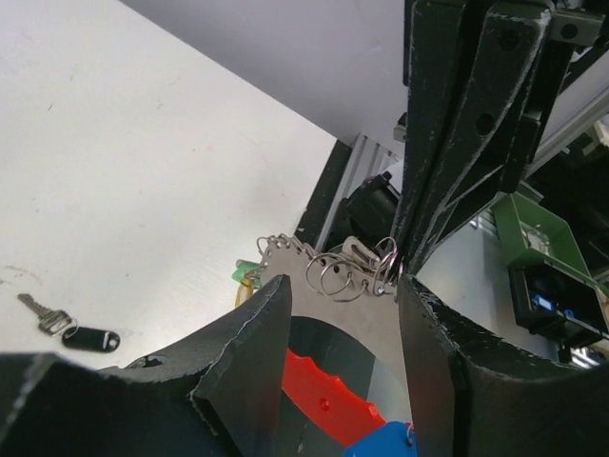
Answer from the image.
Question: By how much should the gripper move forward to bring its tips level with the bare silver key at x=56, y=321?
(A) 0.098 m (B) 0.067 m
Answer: A

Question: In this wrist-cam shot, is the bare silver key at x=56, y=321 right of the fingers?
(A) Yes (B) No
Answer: B

